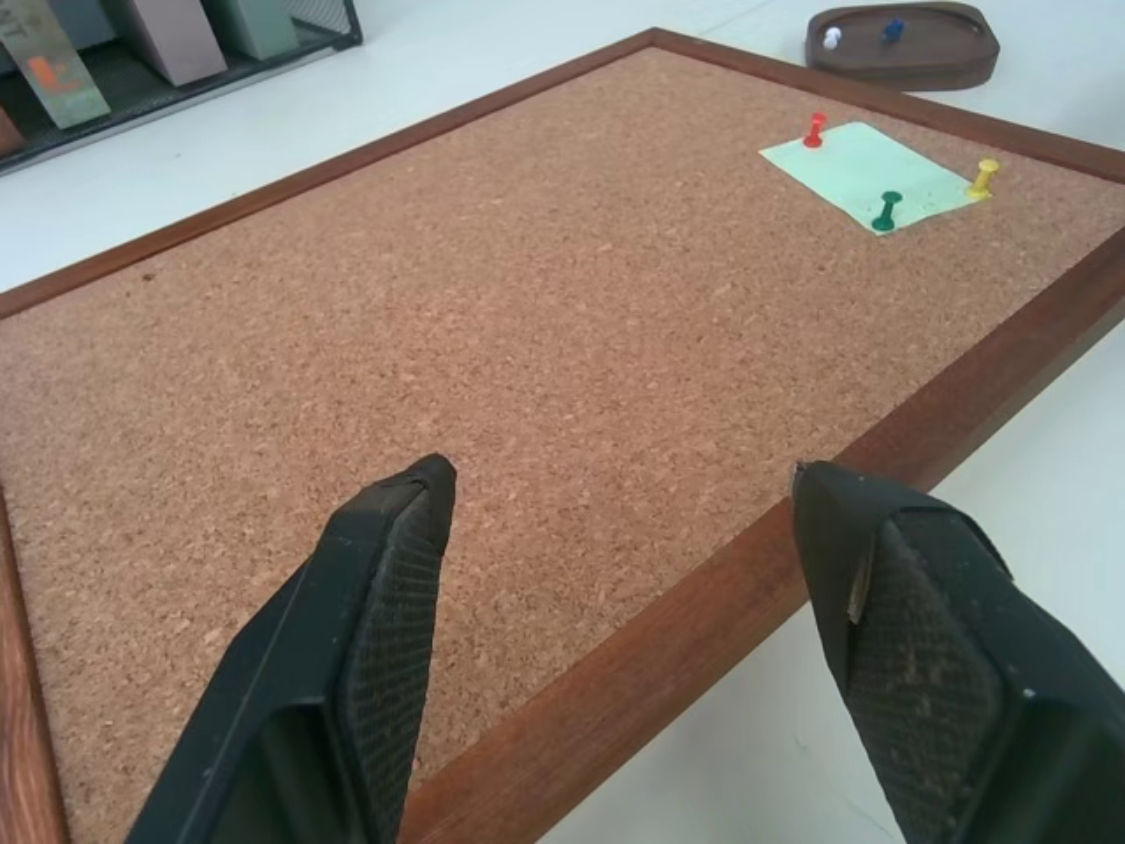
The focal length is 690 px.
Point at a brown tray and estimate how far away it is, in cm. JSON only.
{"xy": [946, 51], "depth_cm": 33.7}
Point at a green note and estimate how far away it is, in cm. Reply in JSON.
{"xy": [862, 162], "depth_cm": 26.6}
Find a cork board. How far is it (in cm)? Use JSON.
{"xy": [580, 298], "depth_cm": 22.7}
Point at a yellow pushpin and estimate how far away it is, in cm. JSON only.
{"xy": [990, 166], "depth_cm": 23.5}
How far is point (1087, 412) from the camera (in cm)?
18.2
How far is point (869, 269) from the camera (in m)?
0.22
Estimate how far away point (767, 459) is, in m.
0.17
